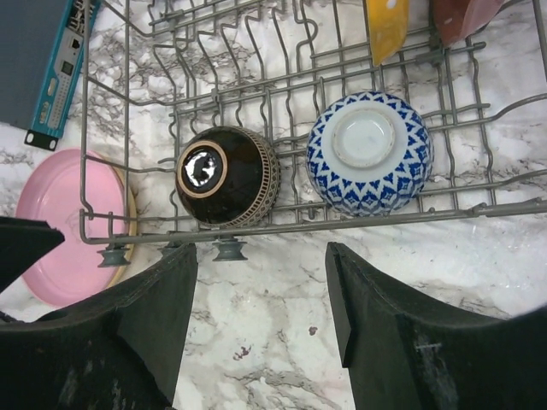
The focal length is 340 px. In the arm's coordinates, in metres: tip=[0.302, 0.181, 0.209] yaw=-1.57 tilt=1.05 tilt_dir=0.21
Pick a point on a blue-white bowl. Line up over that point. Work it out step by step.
Blue-white bowl: at (369, 157)
Where the gripper would land: (340, 254)
Offset right in the picture ≈ 0.039 m
Offset up in the picture ≈ 0.073 m
Picture right, in the arm's axes = (cos(yaw), sin(yaw)) = (cos(-1.57), sin(-1.57)) = (0.001, -1.000)
Picture up, in the arm's axes = (-sin(yaw), cos(yaw)) = (1.000, 0.001)
Move = offset right * picture right + offset up * picture up = 0.039 * (0.001, -1.000) + 0.073 * (1.000, 0.001) = (0.073, -0.039) m
New position = tip + move = (0.302, 0.181) + (0.073, -0.039) = (0.375, 0.142) m
Length of the move = sqrt(0.073^2 + (-0.039)^2) = 0.083 m
Lined up to begin with (within 0.02 m)? 0.083 >= 0.02, so no
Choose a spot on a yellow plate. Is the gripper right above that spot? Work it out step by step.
Yellow plate: at (388, 14)
Where the gripper would land: (340, 254)
Offset right in the picture ≈ 0.061 m
Offset up in the picture ≈ 0.161 m
Picture right, in the arm's axes = (cos(yaw), sin(yaw)) = (cos(-1.57), sin(-1.57)) = (0.001, -1.000)
Picture up, in the arm's axes = (-sin(yaw), cos(yaw)) = (1.000, 0.001)
Move = offset right * picture right + offset up * picture up = 0.061 * (0.001, -1.000) + 0.161 * (1.000, 0.001) = (0.161, -0.061) m
New position = tip + move = (0.302, 0.181) + (0.161, -0.061) = (0.463, 0.120) m
Length of the move = sqrt(0.161^2 + (-0.061)^2) = 0.172 m
Lined up (within 0.02 m)? 0.172 >= 0.02, so no
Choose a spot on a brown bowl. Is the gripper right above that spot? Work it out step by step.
Brown bowl: at (228, 178)
Where the gripper would land: (340, 254)
Offset right in the picture ≈ -0.082 m
Offset up in the picture ≈ 0.067 m
Picture right, in the arm's axes = (cos(yaw), sin(yaw)) = (cos(-1.57), sin(-1.57)) = (0.001, -1.000)
Picture up, in the arm's axes = (-sin(yaw), cos(yaw)) = (1.000, 0.001)
Move = offset right * picture right + offset up * picture up = -0.082 * (0.001, -1.000) + 0.067 * (1.000, 0.001) = (0.067, 0.082) m
New position = tip + move = (0.302, 0.181) + (0.067, 0.082) = (0.369, 0.263) m
Length of the move = sqrt(0.067^2 + 0.082^2) = 0.106 m
Lined up (within 0.02 m)? 0.106 >= 0.02, so no
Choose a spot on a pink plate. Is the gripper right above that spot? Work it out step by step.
Pink plate: at (65, 277)
Where the gripper would land: (340, 254)
Offset right in the picture ≈ -0.355 m
Offset up in the picture ≈ -0.025 m
Picture right, in the arm's axes = (cos(yaw), sin(yaw)) = (cos(-1.57), sin(-1.57)) = (0.001, -1.000)
Picture up, in the arm's axes = (-sin(yaw), cos(yaw)) = (1.000, 0.001)
Move = offset right * picture right + offset up * picture up = -0.355 * (0.001, -1.000) + (-0.025) * (1.000, 0.001) = (-0.025, 0.355) m
New position = tip + move = (0.302, 0.181) + (-0.025, 0.355) = (0.277, 0.536) m
Length of the move = sqrt((-0.025)^2 + 0.355^2) = 0.356 m
Lined up (within 0.02 m)? 0.356 >= 0.02, so no
